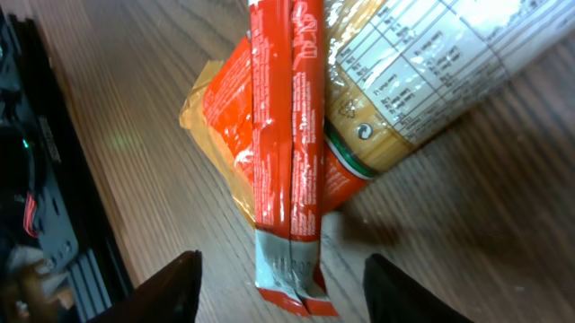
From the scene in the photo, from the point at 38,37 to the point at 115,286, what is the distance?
266mm

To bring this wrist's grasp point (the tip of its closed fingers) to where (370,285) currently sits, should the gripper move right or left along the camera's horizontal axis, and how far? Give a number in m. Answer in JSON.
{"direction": "right", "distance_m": 0.026}

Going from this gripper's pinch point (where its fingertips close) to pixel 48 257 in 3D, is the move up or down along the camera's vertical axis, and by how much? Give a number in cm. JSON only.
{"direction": "down", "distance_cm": 5.0}

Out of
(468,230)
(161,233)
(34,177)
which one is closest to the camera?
(468,230)

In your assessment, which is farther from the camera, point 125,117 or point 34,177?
point 34,177

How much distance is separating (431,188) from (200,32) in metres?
0.151

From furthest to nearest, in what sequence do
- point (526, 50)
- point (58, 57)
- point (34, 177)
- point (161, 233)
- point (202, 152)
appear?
point (58, 57), point (34, 177), point (161, 233), point (202, 152), point (526, 50)

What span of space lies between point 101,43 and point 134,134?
0.086 metres

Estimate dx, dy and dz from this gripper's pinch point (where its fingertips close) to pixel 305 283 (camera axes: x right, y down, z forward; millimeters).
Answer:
(7, 9, 8)

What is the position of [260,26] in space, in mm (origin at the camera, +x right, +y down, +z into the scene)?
(-8, -46, 99)

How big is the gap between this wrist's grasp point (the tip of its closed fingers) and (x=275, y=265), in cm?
1.2

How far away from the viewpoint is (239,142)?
0.399ft

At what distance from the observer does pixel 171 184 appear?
0.654 ft

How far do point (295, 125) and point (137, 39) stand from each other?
0.566ft

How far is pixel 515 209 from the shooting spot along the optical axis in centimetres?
9.9

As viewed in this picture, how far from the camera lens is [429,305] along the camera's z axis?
0.061 metres

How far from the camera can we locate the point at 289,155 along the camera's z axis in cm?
10.0

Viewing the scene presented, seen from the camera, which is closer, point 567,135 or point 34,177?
point 567,135

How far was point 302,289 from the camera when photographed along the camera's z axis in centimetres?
10.3

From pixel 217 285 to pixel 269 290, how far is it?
8.5 centimetres

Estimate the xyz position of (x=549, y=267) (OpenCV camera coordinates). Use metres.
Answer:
(0.087, 0.035, 0.095)

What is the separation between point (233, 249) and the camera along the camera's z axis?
172 mm

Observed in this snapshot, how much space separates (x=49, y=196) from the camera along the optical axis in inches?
9.55

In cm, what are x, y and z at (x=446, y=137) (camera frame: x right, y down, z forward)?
(6.0, -0.8, 10.8)

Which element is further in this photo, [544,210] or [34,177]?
[34,177]

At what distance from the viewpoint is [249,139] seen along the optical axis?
119 millimetres

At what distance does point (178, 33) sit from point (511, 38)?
174 mm
